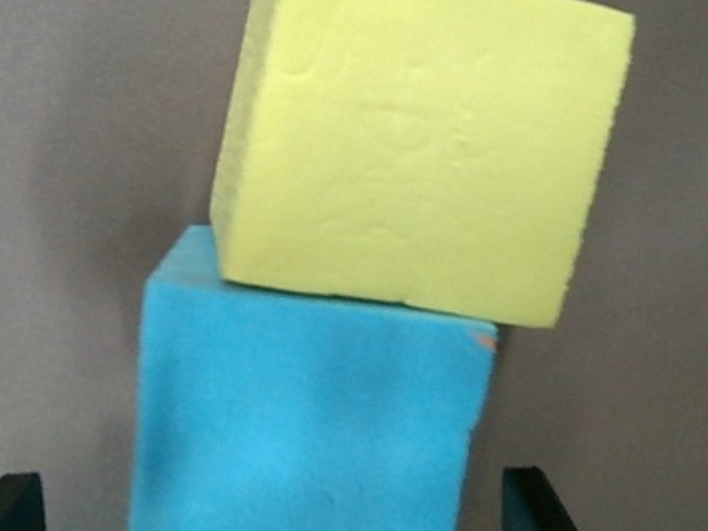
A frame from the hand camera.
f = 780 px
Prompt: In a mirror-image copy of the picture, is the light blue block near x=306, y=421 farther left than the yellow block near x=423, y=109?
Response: No.

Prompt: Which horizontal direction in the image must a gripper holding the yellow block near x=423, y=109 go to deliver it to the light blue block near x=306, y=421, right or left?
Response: Left.

